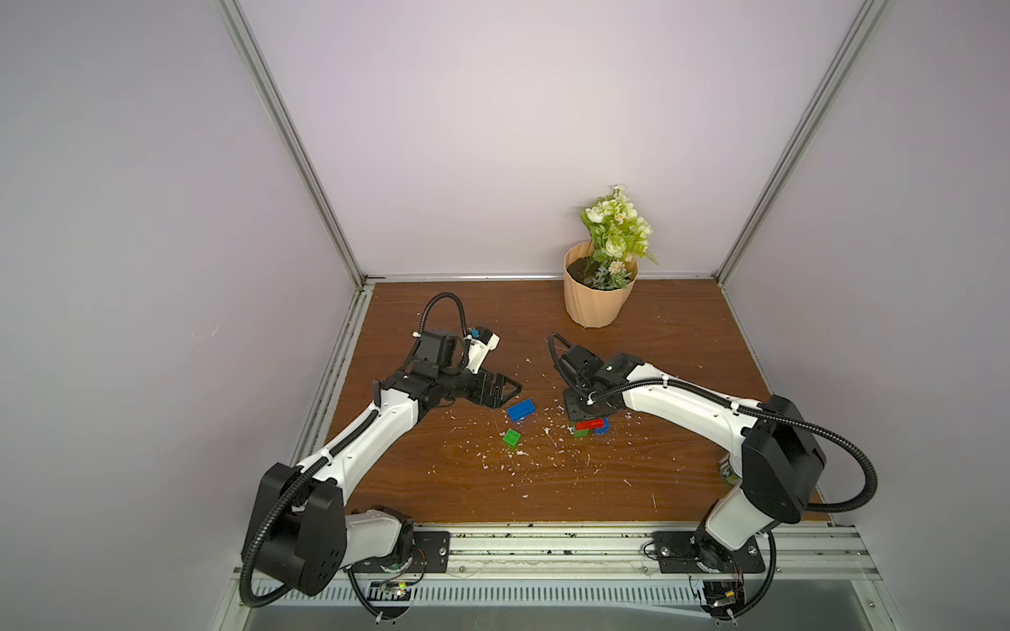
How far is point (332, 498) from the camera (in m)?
0.413
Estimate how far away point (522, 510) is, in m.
0.803
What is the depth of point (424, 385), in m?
0.614
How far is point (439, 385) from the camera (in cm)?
65.5
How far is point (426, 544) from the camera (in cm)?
75.8
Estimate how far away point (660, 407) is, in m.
0.549
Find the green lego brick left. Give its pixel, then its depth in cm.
(512, 437), 88.4 cm
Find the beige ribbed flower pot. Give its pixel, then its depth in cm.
(589, 307), 100.3 cm
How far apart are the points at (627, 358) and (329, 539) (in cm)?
47.1
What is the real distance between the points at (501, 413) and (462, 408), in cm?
9.9
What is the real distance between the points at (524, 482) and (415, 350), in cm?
39.7
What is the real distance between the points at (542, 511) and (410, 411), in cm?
40.9
